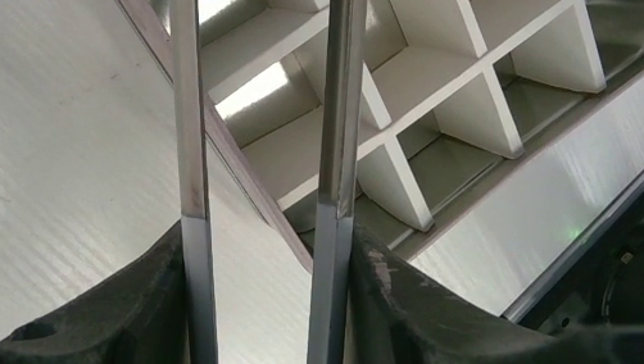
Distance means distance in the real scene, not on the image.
point-to-point distance the spot at pixel (42, 337)–the spot at pixel (567, 221)	307 mm
Euclidean the spot at pixel (40, 35)–the spot at pixel (30, 287)	94 mm
nearer the camera, the spot at pixel (567, 221) or the spot at pixel (144, 89)	the spot at pixel (144, 89)
distance camera to the spot at pixel (40, 35)	175 mm
far object the spot at pixel (155, 268) vs the spot at pixel (42, 337)	the spot at pixel (155, 268)
distance camera to the spot at pixel (30, 287)	201 mm
the spot at pixel (227, 41) depth	186 mm
